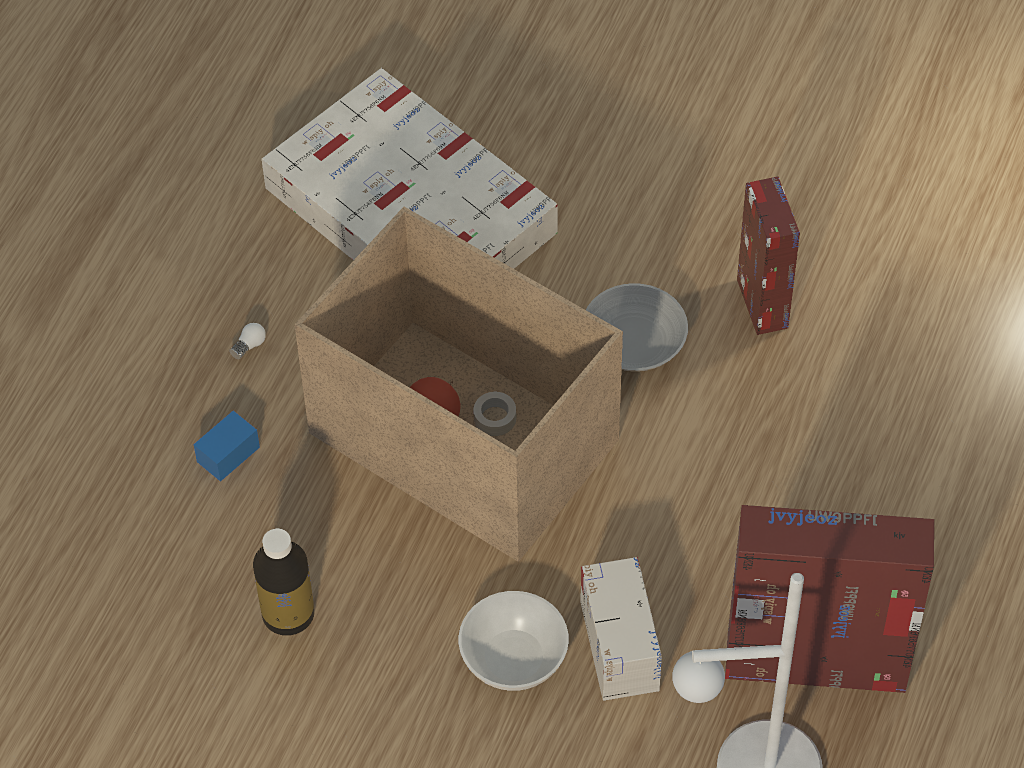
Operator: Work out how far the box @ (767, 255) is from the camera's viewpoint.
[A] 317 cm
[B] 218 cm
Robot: [A]
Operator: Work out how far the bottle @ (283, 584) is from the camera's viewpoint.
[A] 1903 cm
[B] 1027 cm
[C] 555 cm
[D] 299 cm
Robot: [D]
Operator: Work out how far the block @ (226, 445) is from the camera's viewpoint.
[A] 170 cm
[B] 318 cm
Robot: [B]
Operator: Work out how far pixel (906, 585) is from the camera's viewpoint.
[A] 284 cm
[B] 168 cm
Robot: [A]
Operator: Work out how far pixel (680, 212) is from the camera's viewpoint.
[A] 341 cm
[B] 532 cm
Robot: [A]
